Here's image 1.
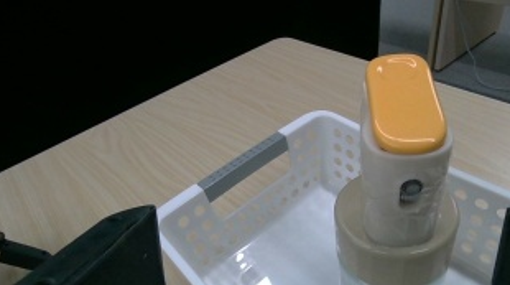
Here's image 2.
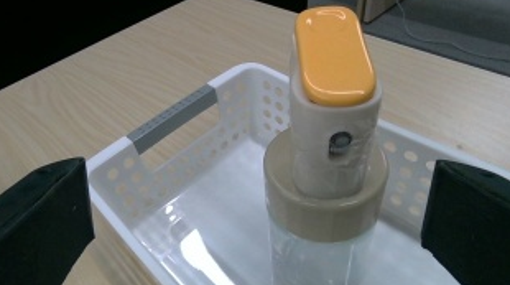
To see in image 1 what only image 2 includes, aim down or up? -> Down
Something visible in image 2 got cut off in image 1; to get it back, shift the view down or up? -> Down
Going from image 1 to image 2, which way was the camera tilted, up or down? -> Down
